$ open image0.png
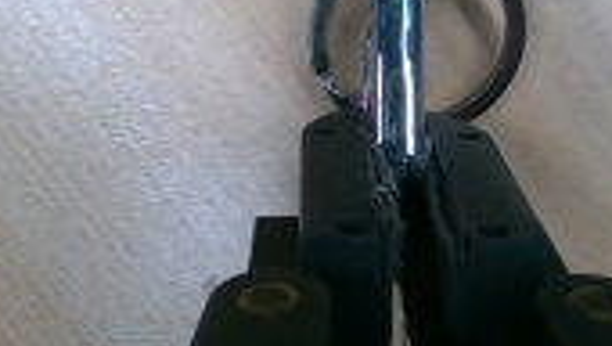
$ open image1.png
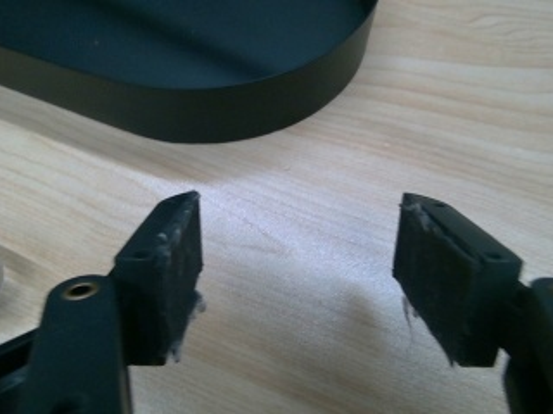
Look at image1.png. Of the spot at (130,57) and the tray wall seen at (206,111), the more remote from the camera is the spot at (130,57).
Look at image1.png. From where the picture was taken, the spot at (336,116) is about 15.9 centimeters away.
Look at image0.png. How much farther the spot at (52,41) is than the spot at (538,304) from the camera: 4.4 centimeters.
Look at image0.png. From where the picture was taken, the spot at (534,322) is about 7.6 centimeters away.
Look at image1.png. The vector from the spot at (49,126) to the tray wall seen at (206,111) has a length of 7.3 centimeters.
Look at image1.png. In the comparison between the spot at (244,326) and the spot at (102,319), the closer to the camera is the spot at (102,319).
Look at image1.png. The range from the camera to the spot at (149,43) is 18.2 centimeters.
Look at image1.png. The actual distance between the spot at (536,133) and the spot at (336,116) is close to 8.3 centimeters.
